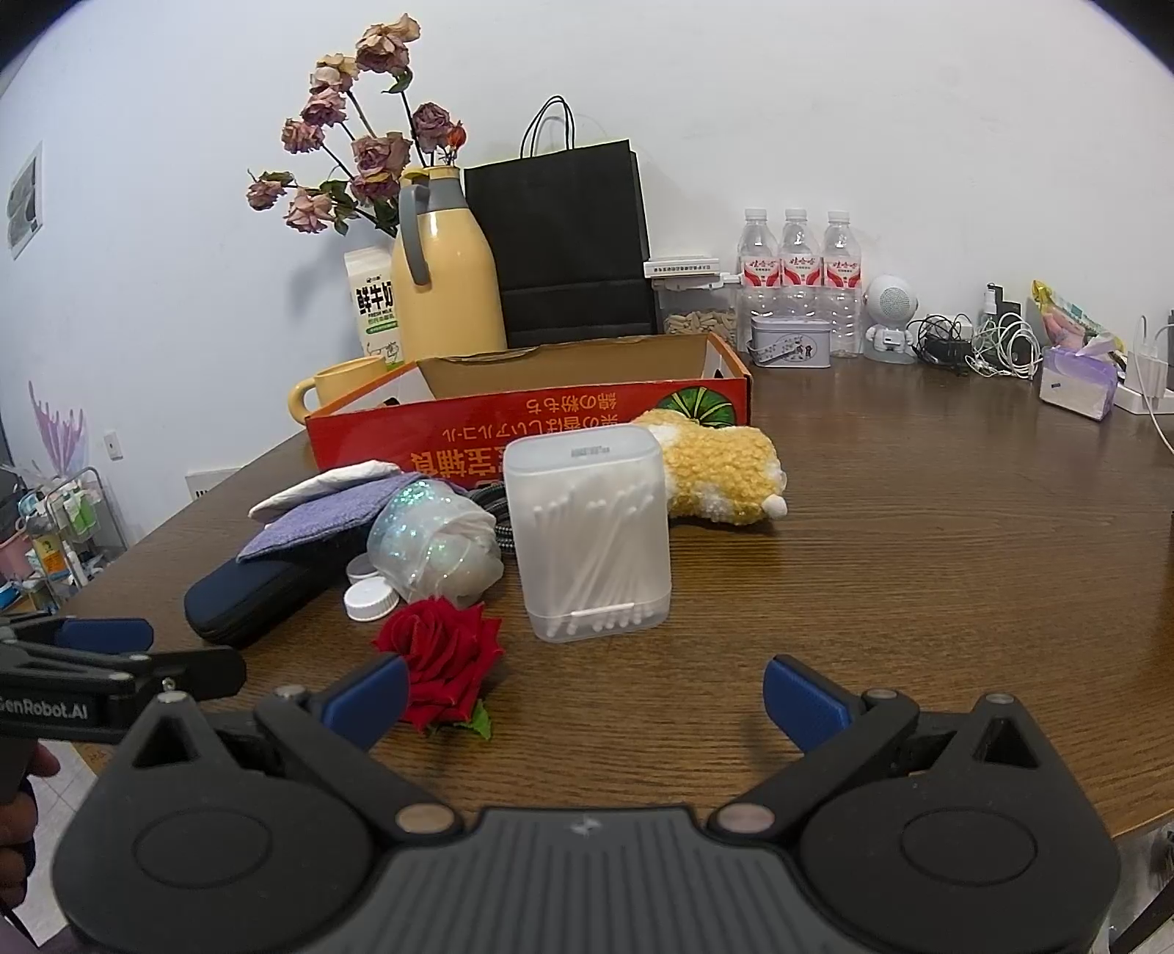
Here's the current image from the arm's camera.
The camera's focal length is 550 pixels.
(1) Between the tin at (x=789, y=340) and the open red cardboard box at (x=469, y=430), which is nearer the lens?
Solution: The open red cardboard box
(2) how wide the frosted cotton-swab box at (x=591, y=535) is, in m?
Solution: About 0.063 m
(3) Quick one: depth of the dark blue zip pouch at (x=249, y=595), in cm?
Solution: About 25.1 cm
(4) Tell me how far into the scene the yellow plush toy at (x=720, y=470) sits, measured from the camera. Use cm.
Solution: About 28.9 cm
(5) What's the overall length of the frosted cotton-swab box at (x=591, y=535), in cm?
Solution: About 8.9 cm
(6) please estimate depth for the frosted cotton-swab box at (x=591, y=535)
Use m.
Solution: About 0.217 m
